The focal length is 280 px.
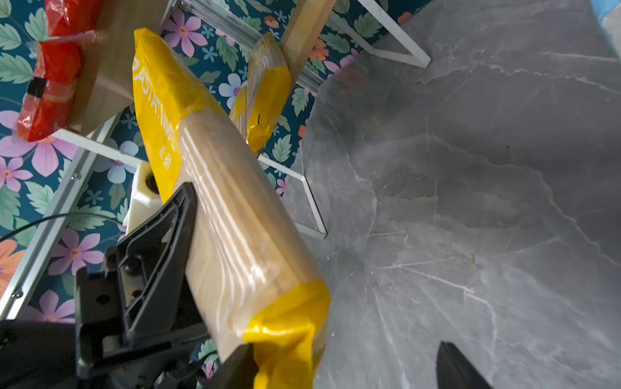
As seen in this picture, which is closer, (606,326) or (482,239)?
(606,326)

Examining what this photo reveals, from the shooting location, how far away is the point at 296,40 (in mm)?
366

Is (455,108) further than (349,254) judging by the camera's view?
No

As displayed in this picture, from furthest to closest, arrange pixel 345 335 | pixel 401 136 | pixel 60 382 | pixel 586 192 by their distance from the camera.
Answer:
pixel 401 136
pixel 345 335
pixel 60 382
pixel 586 192

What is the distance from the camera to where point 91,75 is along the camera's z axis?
30.5 cm

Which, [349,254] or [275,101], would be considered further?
[349,254]

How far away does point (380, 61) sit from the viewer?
1.644 feet

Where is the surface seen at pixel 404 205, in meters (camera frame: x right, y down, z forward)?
(0.113, 0.012, 0.319)

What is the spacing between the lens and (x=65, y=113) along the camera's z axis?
30.2cm

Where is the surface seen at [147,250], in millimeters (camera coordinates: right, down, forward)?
(-102, 34, 193)

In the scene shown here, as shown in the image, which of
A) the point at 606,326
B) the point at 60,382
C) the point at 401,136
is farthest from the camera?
the point at 401,136

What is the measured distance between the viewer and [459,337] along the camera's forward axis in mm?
213

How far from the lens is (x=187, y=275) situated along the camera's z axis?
0.161 m

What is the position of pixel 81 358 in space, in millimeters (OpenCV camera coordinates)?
(-118, 80, 161)

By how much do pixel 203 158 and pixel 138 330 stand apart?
96mm

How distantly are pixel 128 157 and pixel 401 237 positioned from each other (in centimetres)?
32.0

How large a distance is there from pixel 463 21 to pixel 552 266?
1.008 feet

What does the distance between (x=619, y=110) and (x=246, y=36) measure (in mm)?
749

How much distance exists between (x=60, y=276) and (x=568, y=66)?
0.840m

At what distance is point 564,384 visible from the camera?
0.149 meters

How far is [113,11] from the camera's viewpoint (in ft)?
0.938

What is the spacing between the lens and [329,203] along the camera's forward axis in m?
0.481

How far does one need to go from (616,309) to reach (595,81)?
6.05 inches
